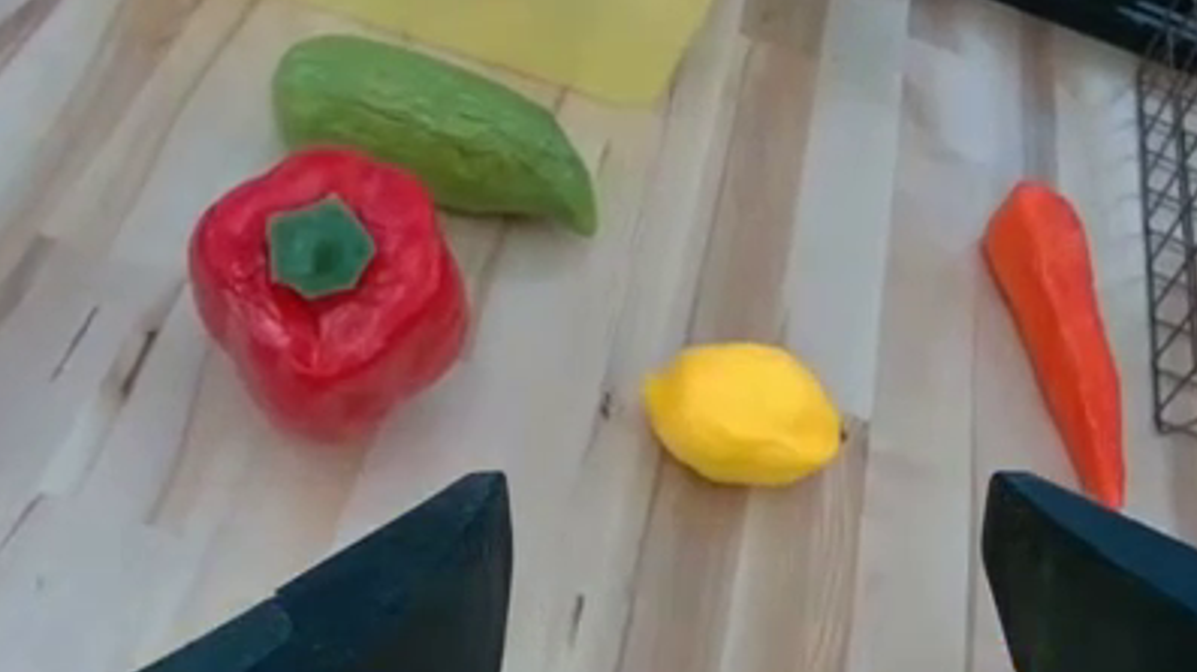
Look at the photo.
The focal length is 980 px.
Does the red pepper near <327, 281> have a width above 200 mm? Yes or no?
No

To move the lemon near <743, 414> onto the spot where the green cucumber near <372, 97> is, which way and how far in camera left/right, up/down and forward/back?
Left: 130 mm, then up: 111 mm, then forward: 25 mm

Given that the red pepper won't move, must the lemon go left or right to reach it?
Left

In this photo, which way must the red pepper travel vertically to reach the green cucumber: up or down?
Up

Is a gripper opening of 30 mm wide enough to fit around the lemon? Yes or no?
No

